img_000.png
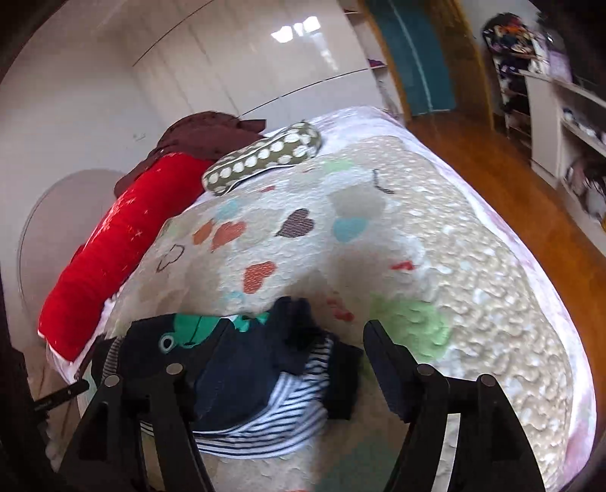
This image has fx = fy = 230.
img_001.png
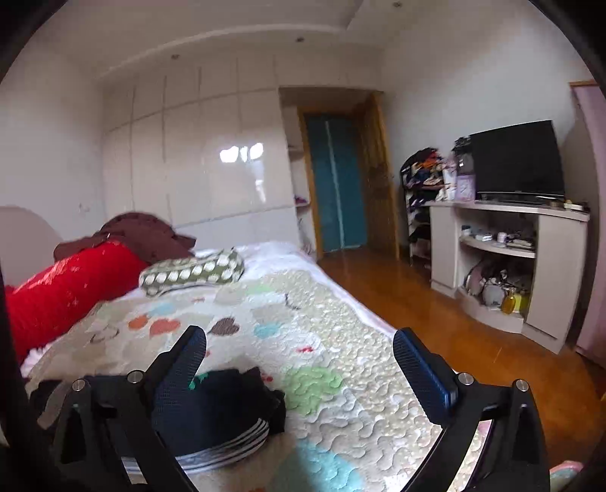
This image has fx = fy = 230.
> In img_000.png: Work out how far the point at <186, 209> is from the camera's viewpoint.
Around 32.2 inches.
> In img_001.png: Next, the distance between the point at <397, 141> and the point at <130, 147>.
Around 114.4 inches.
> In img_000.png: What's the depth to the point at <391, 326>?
Around 6.9 inches.
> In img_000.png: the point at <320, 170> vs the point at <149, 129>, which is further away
The point at <149, 129>.
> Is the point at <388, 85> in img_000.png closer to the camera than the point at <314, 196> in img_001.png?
Yes.
